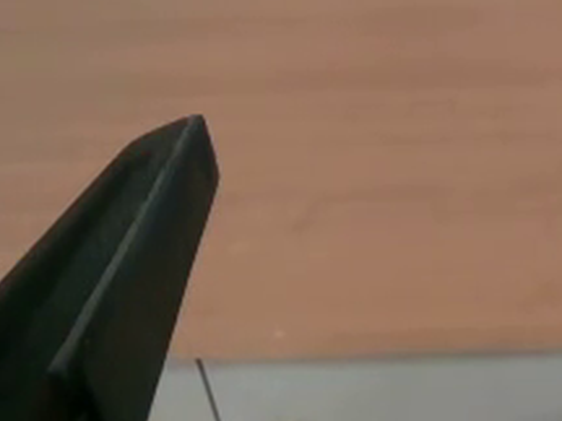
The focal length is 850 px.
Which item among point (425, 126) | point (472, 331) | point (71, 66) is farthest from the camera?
point (71, 66)

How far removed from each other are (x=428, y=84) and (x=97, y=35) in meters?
0.286

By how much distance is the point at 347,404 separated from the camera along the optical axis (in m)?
0.455

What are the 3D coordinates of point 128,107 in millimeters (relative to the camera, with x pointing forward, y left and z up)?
(627, 102, 72)

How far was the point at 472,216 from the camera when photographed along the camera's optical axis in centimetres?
47.3

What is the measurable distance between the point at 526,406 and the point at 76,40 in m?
0.476

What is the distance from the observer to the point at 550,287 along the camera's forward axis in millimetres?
417

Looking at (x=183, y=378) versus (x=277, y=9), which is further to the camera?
(x=277, y=9)

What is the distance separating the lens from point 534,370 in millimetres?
423

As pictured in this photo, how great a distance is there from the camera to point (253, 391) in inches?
17.89

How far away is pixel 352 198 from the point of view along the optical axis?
19.82 inches

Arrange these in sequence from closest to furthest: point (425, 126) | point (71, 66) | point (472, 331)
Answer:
point (472, 331) → point (425, 126) → point (71, 66)

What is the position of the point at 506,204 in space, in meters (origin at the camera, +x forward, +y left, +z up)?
(0.477, -0.129, 0.003)

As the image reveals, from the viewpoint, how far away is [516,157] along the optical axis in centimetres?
51.1

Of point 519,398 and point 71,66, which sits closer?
point 519,398

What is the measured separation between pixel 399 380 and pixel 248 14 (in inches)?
15.65

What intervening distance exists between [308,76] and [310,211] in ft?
0.541

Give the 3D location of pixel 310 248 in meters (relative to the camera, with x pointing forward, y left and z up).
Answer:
(0.471, -0.018, -0.020)

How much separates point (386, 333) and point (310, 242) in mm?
83

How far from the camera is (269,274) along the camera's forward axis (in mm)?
459

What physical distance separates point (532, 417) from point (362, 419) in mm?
92

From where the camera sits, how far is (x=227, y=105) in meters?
0.610
